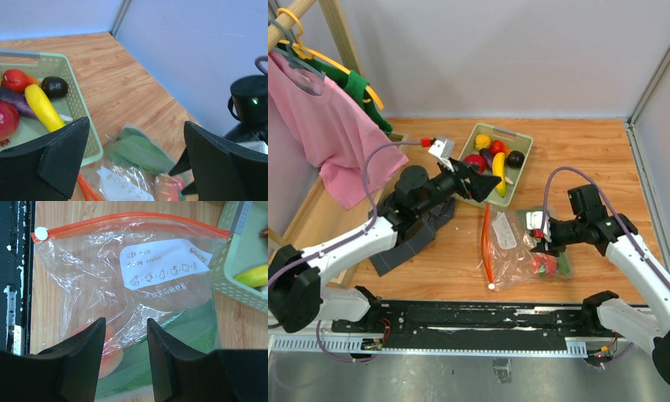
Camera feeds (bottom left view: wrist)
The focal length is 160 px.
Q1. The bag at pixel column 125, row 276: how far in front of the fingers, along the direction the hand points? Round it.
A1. The bag at pixel column 125, row 276 is 6 centimeters ahead.

